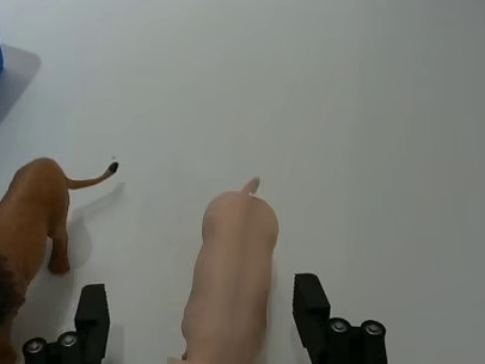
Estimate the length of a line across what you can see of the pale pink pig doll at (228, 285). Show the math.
True size ~ 2.9 cm
Opposite edges: (193, 278), (269, 295)
Size in the image = sqrt((269 - 193)**2 + (295 - 278)**2) = 78 px
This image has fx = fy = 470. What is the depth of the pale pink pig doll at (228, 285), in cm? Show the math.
Distance from the camera = focal length * true size / size in the image = 470 * 2.9 / 78 = 17.5 cm
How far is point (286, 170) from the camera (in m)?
0.260
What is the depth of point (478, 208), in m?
0.254
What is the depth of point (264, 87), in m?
0.305
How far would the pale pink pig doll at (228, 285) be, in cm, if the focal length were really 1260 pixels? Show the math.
Distance from the camera = focal length * true size / size in the image = 1260 * 2.9 / 78 = 46.8 cm
